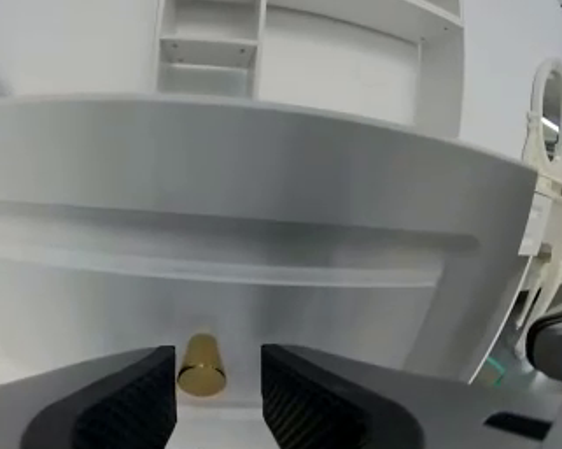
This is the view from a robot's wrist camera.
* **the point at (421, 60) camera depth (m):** 0.945
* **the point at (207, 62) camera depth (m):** 0.740
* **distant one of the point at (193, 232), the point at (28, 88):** point at (28, 88)
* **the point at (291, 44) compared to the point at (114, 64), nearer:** point at (114, 64)
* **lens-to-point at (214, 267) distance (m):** 0.111
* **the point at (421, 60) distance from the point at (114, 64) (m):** 1.159
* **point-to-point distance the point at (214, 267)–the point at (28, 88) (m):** 1.135
